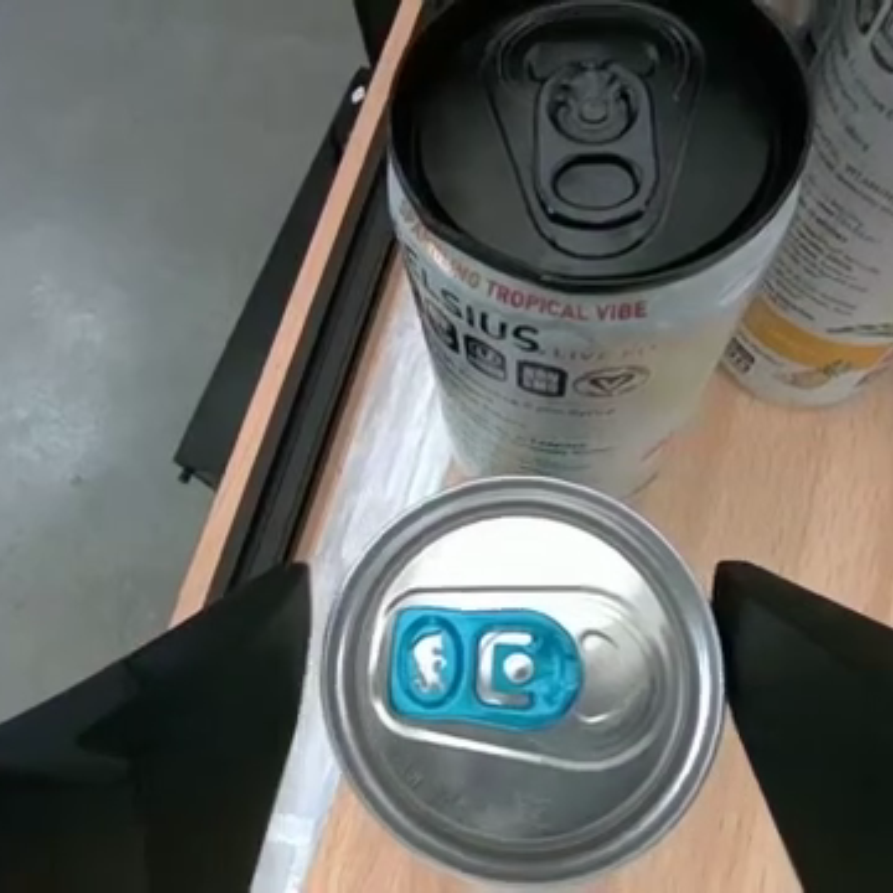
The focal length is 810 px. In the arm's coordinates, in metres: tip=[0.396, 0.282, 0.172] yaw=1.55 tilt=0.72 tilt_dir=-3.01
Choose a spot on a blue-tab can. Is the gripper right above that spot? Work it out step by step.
Blue-tab can: at (514, 680)
Spot straight below the gripper: (503, 594)
Gap right in the picture ~ 0.001 m
Gap up in the picture ~ -0.012 m
Picture right, in the arm's axes = (cos(yaw), sin(yaw)) = (cos(1.55), sin(1.55)) = (0.021, 1.000)
Picture up, in the arm's axes = (-sin(yaw), cos(yaw)) = (-1.000, 0.021)
Move = gap right * picture right + gap up * picture up = 0.001 * (0.021, 1.000) + (-0.012) * (-1.000, 0.021) = (0.012, 0.001) m
New position = tip + move = (0.396, 0.282) + (0.012, 0.001) = (0.408, 0.283) m
Length of the move = sqrt(0.012**2 + 0.001**2) = 0.012 m
Lined up (within 0.02 m)? 0.012 < 0.02, so yes
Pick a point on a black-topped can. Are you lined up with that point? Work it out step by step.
Black-topped can: at (594, 212)
Spot straight below the gripper: (503, 594)
Gap right in the picture ~ 0.014 m
Gap up in the picture ~ 0.043 m
Picture right, in the arm's axes = (cos(yaw), sin(yaw)) = (cos(1.55), sin(1.55)) = (0.021, 1.000)
Picture up, in the arm's axes = (-sin(yaw), cos(yaw)) = (-1.000, 0.021)
Move = gap right * picture right + gap up * picture up = 0.014 * (0.021, 1.000) + 0.043 * (-1.000, 0.021) = (-0.043, 0.015) m
New position = tip + move = (0.396, 0.282) + (-0.043, 0.015) = (0.353, 0.297) m
Length of the move = sqrt((-0.043)**2 + 0.015**2) = 0.046 m
Lined up (within 0.02 m)? 0.046 >= 0.02, so no
